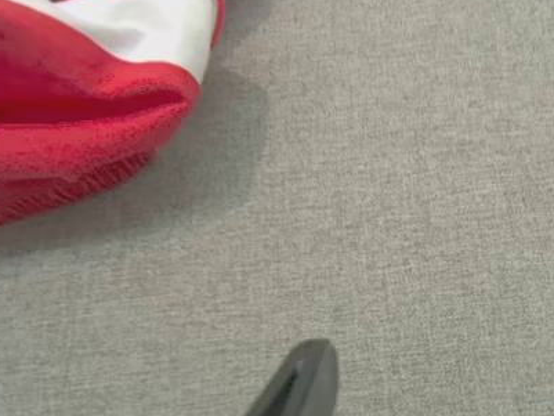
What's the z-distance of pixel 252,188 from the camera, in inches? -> Pixel 252,188 sits about 9.2 in away.
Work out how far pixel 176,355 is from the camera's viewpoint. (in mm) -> That's 204 mm.
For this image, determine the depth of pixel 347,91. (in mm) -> About 250 mm from the camera.
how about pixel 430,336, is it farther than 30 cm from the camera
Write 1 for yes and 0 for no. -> 0
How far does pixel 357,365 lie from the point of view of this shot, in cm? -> Depth: 18.6 cm.
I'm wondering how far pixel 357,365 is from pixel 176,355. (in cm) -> Estimated: 5.3 cm.
